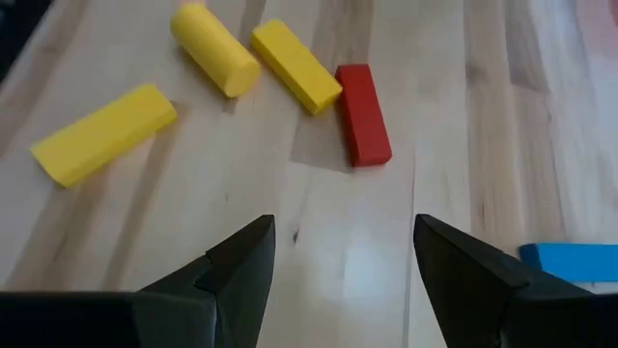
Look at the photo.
If the yellow block located at x=84, y=145 were pushed straight toward the red block located at x=370, y=153, which way would it move from the camera's view, left or right? right
If the image's left-right axis were reversed, which side of the yellow block located at x=84, y=145 would the yellow cylinder located at x=224, y=58 be on: left or right? left
Tapping the blue block located at x=580, y=262 on its right edge sends it which way, away from the centre or toward the centre of the image? toward the centre
If the photo were cut vertically halfway between the red block located at x=370, y=153 and the blue block located at x=580, y=262, would the red block located at x=370, y=153 be on the left or right piece? left
